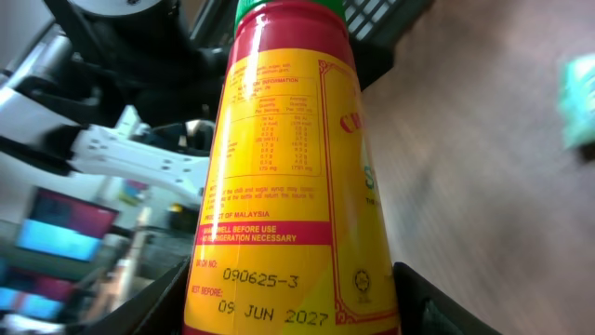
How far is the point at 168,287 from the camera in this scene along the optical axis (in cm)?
7.5

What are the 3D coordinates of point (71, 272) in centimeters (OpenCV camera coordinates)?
(-125.2, 59.1, 167.1)

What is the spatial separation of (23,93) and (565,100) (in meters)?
0.43

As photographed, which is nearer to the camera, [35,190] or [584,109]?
[584,109]

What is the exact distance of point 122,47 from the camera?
0.17m

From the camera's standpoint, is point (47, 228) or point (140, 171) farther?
point (47, 228)

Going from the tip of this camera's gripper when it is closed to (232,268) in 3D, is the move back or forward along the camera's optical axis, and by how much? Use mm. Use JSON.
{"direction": "back", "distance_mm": 27}

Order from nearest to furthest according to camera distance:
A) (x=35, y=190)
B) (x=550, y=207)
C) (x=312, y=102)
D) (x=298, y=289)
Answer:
(x=298, y=289) < (x=312, y=102) < (x=550, y=207) < (x=35, y=190)

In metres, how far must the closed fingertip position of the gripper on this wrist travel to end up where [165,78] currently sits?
0.17

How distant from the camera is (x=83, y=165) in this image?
40.9 cm

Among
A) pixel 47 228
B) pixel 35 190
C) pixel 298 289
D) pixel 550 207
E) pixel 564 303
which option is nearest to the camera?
pixel 298 289

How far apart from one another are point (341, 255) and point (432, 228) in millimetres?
295

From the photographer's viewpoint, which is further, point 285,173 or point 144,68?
point 144,68

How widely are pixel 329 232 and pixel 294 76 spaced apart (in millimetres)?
46

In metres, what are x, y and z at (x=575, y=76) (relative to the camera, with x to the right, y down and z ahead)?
(0.236, -0.075, 0.251)

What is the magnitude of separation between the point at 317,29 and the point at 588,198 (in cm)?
26.7

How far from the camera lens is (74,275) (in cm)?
170.0

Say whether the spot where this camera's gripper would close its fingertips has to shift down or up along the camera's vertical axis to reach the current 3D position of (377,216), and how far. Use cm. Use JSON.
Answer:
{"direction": "up", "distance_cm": 2.1}

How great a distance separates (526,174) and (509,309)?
0.390 ft

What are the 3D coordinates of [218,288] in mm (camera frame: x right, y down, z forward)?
(-17, 27, 67)

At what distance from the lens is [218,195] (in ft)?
0.26

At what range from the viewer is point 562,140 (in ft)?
0.86

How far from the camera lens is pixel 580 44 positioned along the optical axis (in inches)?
11.14

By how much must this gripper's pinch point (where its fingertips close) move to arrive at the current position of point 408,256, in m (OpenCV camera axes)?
(0.127, 0.065, 0.240)

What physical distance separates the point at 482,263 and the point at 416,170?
0.432 feet

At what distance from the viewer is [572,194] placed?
0.793 feet

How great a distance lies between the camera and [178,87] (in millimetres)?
219
